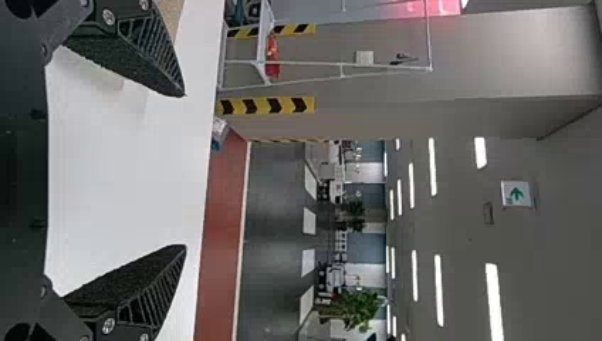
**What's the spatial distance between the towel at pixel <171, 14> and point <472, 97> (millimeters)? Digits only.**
2131

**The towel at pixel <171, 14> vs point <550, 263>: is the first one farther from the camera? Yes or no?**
No

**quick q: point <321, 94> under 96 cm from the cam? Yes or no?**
No

